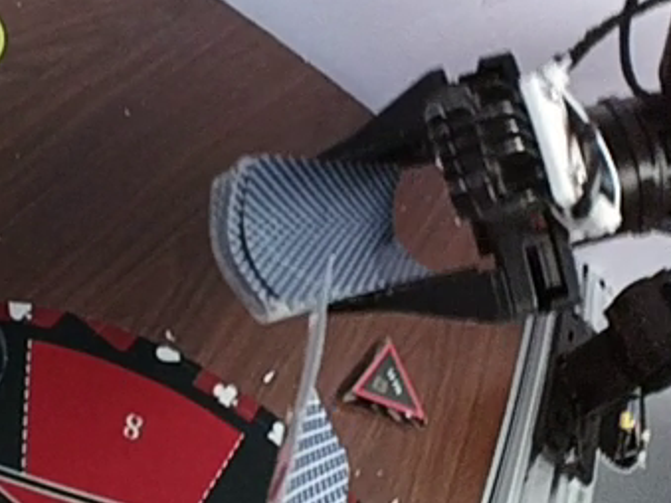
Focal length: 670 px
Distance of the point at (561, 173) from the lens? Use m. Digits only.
0.18
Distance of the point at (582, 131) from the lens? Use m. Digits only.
0.20
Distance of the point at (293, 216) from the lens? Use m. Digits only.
0.24
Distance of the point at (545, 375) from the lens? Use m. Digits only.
0.58
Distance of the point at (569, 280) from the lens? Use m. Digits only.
0.24
